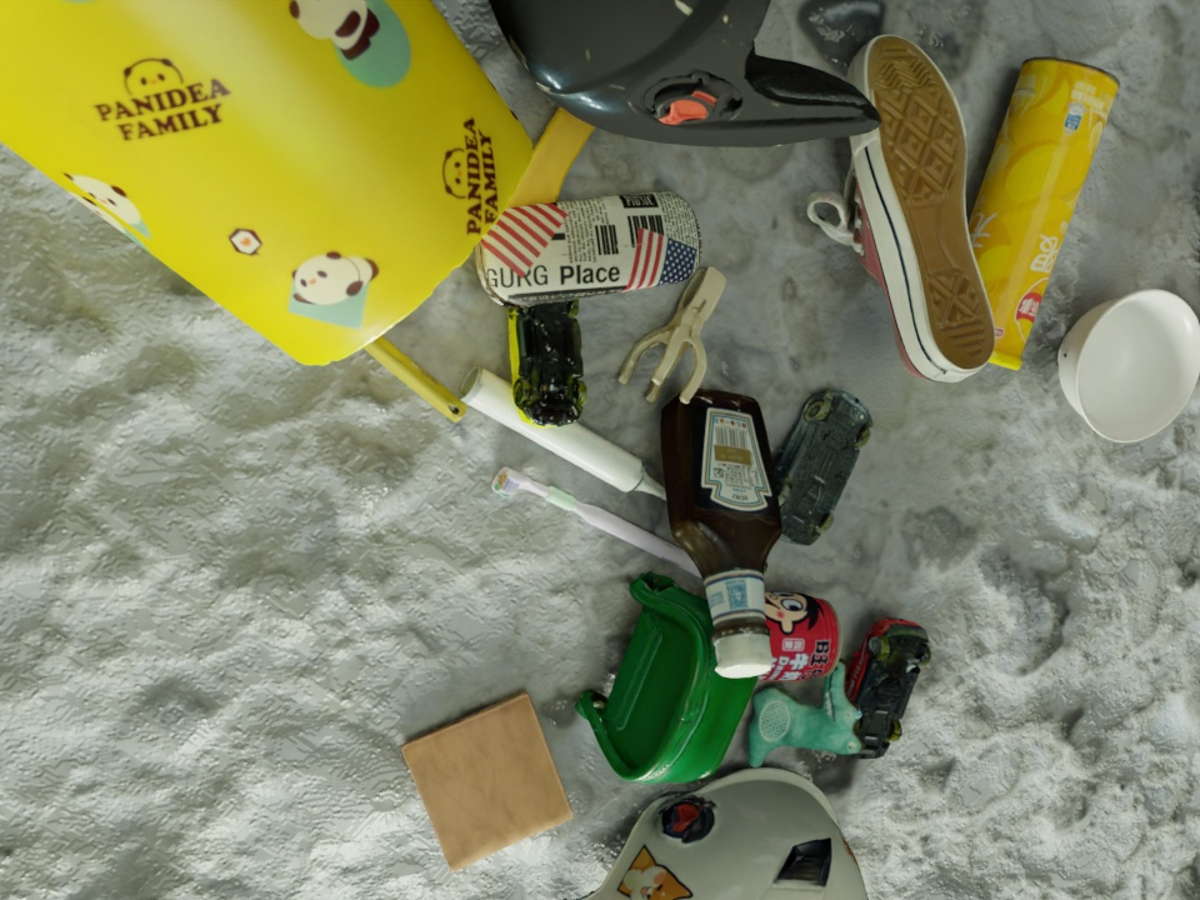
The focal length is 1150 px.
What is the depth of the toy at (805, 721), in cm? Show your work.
Edges: (752, 715), (861, 715)
Actual size ≈ 8.5 cm
Size in pixels = 861 - 752 = 109 px
Depth = focal length * actual size / size in pixels = 1150 * 8.5 / 109 = 89.7 cm
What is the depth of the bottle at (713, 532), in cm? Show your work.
Edges: (703, 390), (747, 679)
Actual size ≈ 19.7 cm
Size in pixels = sqrt((747 - 703)^2 + (679 - 390)^2) = 292 px
Depth = focal length * actual size / size in pixels = 1150 * 19.7 / 292 = 77.6 cm
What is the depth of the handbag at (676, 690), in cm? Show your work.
Edges: (704, 599), (623, 779)
Actual size ≈ 14.0 cm
Size in pixels = sqrt((704 - 623)^2 + (779 - 599)^2) = 197 px
Depth = focal length * actual size / size in pixels = 1150 * 14.0 / 197 = 81.7 cm
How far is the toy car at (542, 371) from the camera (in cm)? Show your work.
Edges: (542, 304), (552, 425)
Actual size ≈ 8.0 cm
Size in pixels = sqrt((552 - 542)^2 + (425 - 304)^2) = 121 px
Depth = focal length * actual size / size in pixels = 1150 * 8.0 / 121 = 76.0 cm
